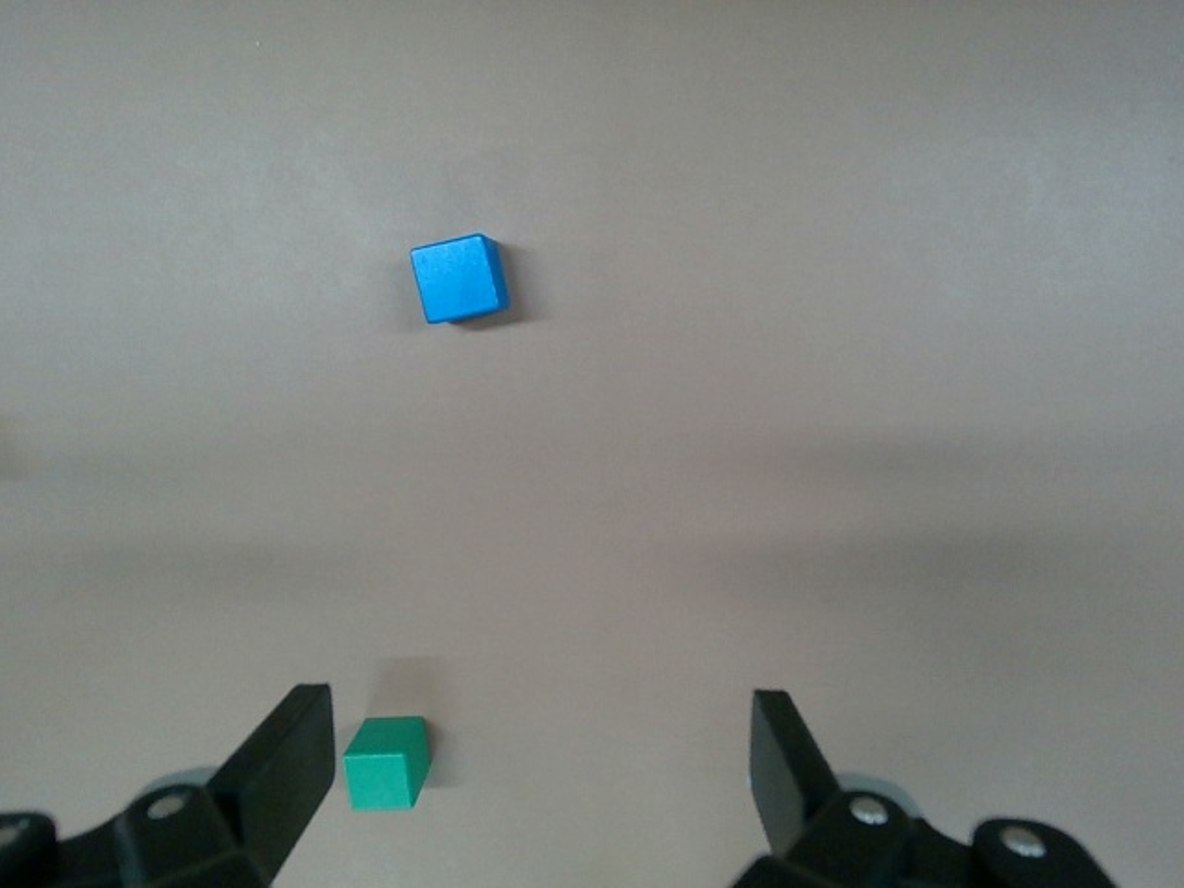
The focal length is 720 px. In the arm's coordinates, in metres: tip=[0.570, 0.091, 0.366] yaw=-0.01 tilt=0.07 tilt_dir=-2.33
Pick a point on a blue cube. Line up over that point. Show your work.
Blue cube: pixel (457, 278)
Spot straight below the gripper: (600, 444)
Error right in the picture ≈ -0.089 m
Error up in the picture ≈ 0.117 m
Picture right, in the arm's axes = (cos(yaw), sin(yaw)) = (cos(-0.01), sin(-0.01)) = (1.000, -0.010)
Picture up, in the arm's axes = (-sin(yaw), cos(yaw)) = (0.010, 1.000)
Move = error right × picture right + error up × picture up = -0.089 × (1.000, -0.010) + 0.117 × (0.010, 1.000) = (-0.088, 0.118) m
Target = tip + move = (0.570, 0.091) + (-0.088, 0.118) = (0.482, 0.209) m
Distance to move = √((-0.088)² + 0.118²) = 0.147 m
Lined up before the move (within 0.02 m)? 0.147 ≥ 0.02, so no
